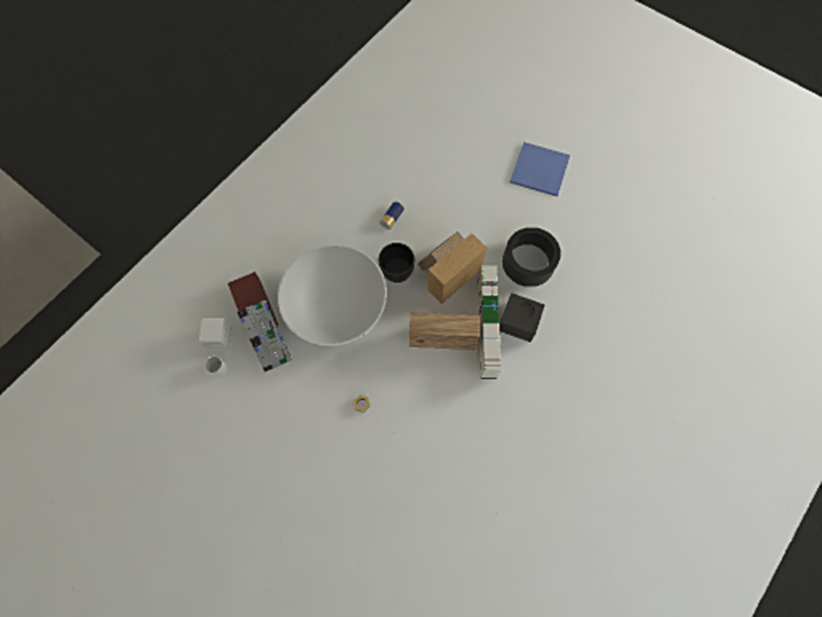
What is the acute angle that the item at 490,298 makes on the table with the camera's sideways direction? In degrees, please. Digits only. 89
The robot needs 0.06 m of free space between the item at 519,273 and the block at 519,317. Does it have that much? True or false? False.
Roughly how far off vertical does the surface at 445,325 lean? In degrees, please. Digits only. 89
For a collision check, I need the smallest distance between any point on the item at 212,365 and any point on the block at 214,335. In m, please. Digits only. 0.02
